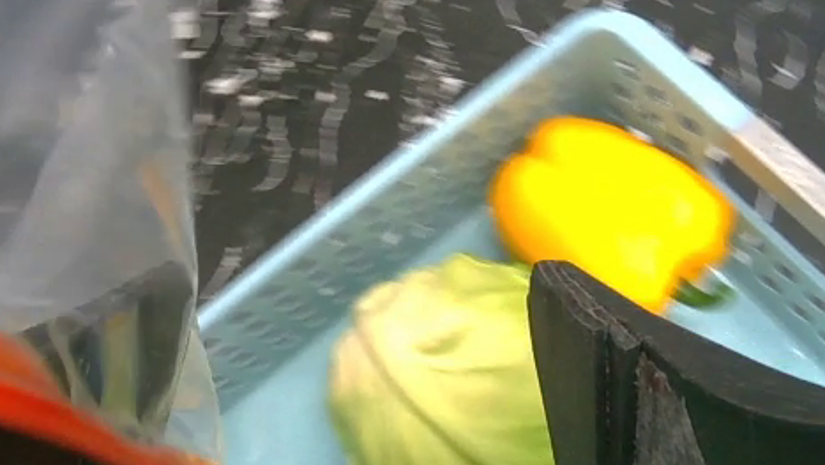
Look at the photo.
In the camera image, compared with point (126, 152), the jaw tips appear lower.
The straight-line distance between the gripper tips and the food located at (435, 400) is 8.0 cm.
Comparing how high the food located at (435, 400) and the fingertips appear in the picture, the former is lower.
